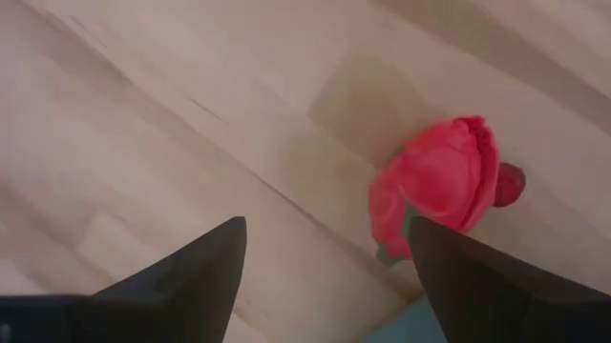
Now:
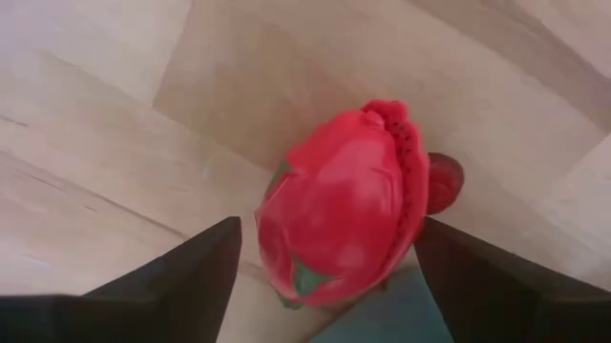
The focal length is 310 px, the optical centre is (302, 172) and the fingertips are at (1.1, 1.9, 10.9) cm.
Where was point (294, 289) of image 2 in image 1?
[400, 233]
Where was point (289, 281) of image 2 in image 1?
[398, 224]
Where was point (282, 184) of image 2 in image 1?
[399, 159]
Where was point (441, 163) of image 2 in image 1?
[507, 167]
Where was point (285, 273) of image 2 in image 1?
[396, 218]
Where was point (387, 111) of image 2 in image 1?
[470, 122]
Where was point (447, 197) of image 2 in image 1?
[511, 193]
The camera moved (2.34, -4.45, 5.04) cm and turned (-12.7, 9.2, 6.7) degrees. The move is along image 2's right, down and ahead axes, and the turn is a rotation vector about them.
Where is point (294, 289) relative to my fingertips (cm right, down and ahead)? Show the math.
In image 1: (400, 233)
Lens distortion: small
With the camera's turn undone = (400, 233) rotated by (12.7, -9.2, -6.7) degrees = (349, 154)
Parallax in y = 154 − 289 = -135 px
Pixels from centre = 154 − 172 = -18 px
Depth = (focal length × move down − pixels from centre × move ahead) / parallax = (310 × (-4.45) − (-18) × 5.04) / (-135) = (-1379.5 − (-90.72)) / (-135) = -1288.78 / (-135) = 9.5 cm
Right of the camera = (x − centre x) × depth / focal length = (294 − 302) × 9.5 / 310 = -0.2 cm
Down from the camera = (y − centre y) × depth / focal length = (289 − 172) × 9.5 / 310 = 3.6 cm
From the fingertips = (right, down, depth) − fingertips = (-0.2, 3.6, 9.5) − (1.1, 1.9, 10.9) = (-1.3, 1.7, -1.4) cm
Between the fingers? maybe
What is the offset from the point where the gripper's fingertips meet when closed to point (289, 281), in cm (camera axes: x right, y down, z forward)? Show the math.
In image 1: (398, 224)
Lens distortion: small
With the camera's turn undone = (398, 224) rotated by (12.7, -9.2, -6.7) degrees = (346, 146)
Parallax in y = 146 − 281 = -135 px
Pixels from centre = 146 − 172 = -26 px
Depth = (focal length × move down − pixels from centre × move ahead) / parallax = (310 × (-4.45) − (-26) × 5.04) / (-135) = (-1379.5 − (-131.04)) / (-135) = -1248.46 / (-135) = 9.2 cm
Right of the camera = (x − centre x) × depth / focal length = (289 − 302) × 9.2 / 310 = -0.4 cm
Down from the camera = (y − centre y) × depth / focal length = (281 − 172) × 9.2 / 310 = 3.2 cm
From the fingertips = (right, down, depth) − fingertips = (-0.4, 3.2, 9.2) − (1.1, 1.9, 10.9) = (-1.5, 1.3, -1.7) cm
Between the fingers? yes
